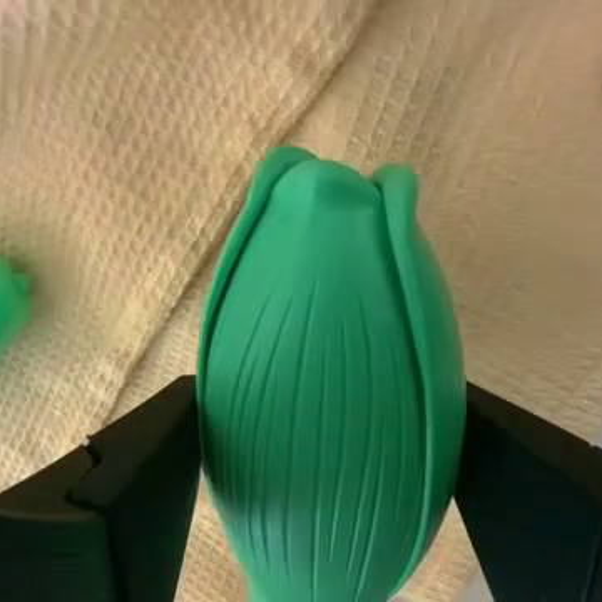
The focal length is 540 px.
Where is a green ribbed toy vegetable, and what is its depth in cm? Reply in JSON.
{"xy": [335, 383], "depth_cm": 7.7}
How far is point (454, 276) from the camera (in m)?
0.124
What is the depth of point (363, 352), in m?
0.076
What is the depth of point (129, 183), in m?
0.129
